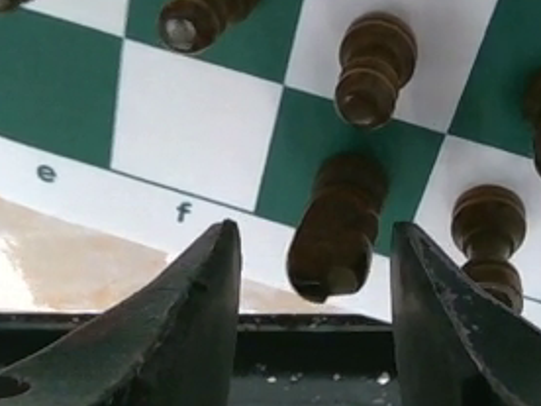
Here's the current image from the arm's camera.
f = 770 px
Operator: Estimate the camera's range to point (57,142). In centimetres, please.
Robot: 19.4
Operator: Which is closer to the camera if you compare point (8,208) and point (124,53)?
Robot: point (124,53)
Operator: distance camera point (532,222)
In centimetres, please.
Robot: 17.3
Operator: how far apart point (504,281) and point (57,142)
In centimetres, please.
Robot: 11.2
Operator: Estimate the distance between the camera and point (30,51). In centimetres, please.
Robot: 18.1
